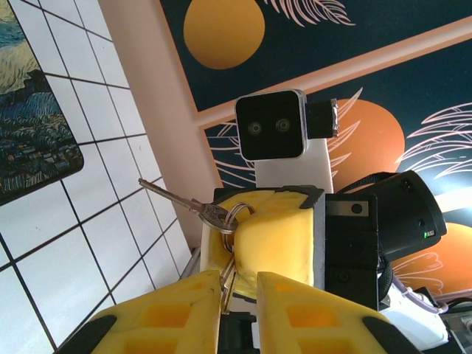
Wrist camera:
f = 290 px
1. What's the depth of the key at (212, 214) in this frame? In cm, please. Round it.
The depth is 11 centimetres.
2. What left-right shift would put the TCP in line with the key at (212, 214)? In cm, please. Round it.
Close to 1 centimetre to the left.
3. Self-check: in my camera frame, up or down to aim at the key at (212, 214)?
Looks like up.
